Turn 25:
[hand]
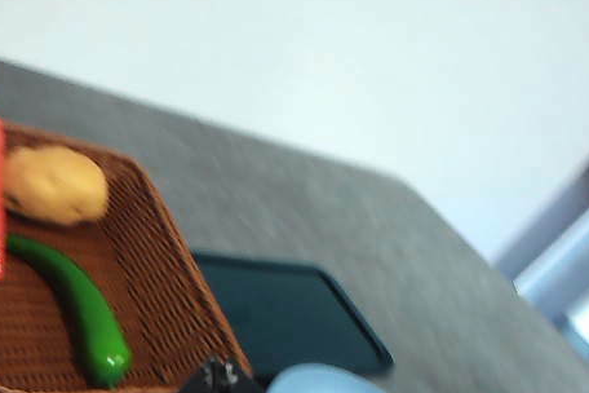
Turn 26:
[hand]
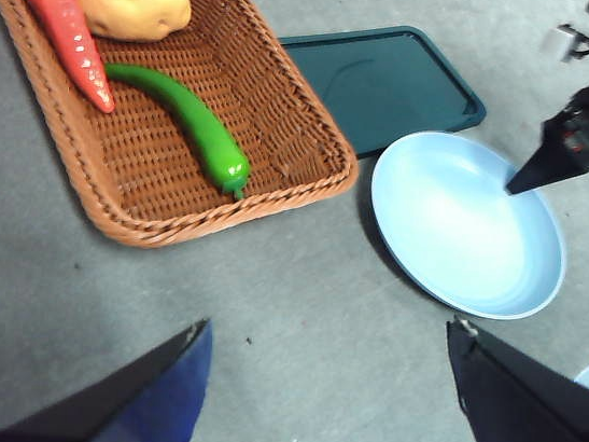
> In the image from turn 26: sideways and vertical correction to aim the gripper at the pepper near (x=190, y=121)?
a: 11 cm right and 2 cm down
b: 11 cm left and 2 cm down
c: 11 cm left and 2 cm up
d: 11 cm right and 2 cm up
c
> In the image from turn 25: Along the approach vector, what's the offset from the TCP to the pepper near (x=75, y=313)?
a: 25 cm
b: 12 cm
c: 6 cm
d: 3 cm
a
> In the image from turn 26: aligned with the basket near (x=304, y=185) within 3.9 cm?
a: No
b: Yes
b
